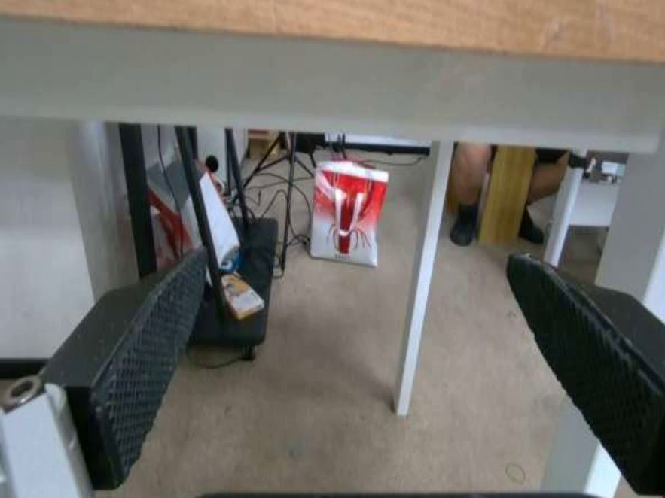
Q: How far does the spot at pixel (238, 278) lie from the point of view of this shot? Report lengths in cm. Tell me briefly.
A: It's roughly 123.0 cm from the lens.
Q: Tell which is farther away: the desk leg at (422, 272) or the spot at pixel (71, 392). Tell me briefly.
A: It would be the desk leg at (422, 272).
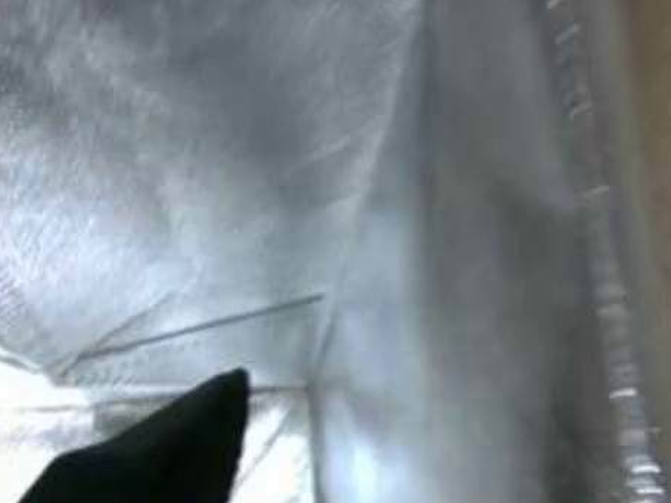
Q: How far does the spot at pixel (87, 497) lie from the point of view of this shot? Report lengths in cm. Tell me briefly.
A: It's roughly 8.7 cm from the lens.
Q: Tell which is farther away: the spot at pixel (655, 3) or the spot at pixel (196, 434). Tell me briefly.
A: It would be the spot at pixel (655, 3).
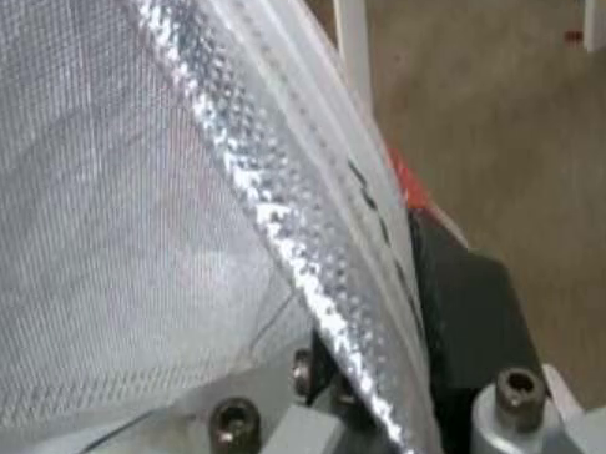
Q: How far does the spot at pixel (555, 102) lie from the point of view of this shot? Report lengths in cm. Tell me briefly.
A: It's roughly 118.6 cm from the lens.
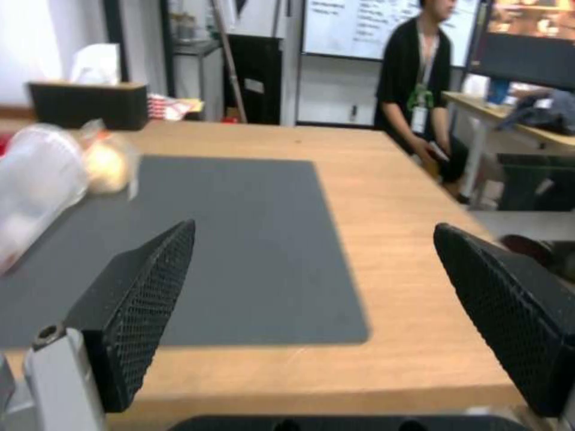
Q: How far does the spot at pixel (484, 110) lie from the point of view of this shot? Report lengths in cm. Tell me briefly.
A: It's roughly 116.7 cm from the lens.
